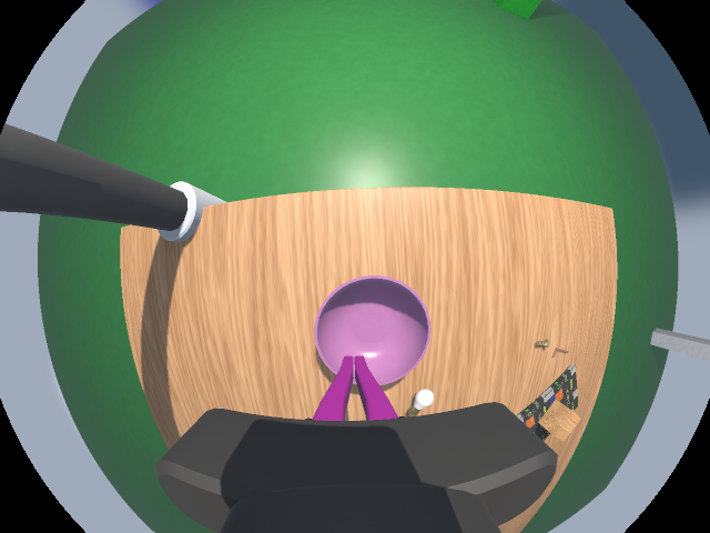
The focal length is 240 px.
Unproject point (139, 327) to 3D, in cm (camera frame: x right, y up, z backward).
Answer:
(-38.9, -10.9, -28.8)

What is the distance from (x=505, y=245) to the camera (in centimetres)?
28.8

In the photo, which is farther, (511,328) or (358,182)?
(358,182)

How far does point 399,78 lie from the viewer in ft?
3.101

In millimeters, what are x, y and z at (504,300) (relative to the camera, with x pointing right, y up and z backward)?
(214, -49, -289)

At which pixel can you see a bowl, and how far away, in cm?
(373, 327), 28.5 cm

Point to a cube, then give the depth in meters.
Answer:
(559, 420), 0.240 meters

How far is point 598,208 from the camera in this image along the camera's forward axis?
0.944 ft

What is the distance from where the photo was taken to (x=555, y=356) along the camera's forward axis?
0.291 meters

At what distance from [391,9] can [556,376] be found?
2.135 m

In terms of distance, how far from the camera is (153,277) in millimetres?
287

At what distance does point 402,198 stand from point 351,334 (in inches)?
7.22

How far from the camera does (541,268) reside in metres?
0.289

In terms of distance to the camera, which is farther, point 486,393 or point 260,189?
point 260,189

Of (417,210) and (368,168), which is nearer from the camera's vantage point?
(417,210)

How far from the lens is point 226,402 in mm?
290

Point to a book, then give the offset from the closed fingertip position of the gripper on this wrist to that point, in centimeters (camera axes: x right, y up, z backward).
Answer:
[547,399], offset (35.4, -17.1, -11.2)

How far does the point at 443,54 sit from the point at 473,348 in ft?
5.182

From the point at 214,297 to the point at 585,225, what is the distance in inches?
25.28

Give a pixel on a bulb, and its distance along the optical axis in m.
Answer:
[421,401], 0.266 m

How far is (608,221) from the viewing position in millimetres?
288
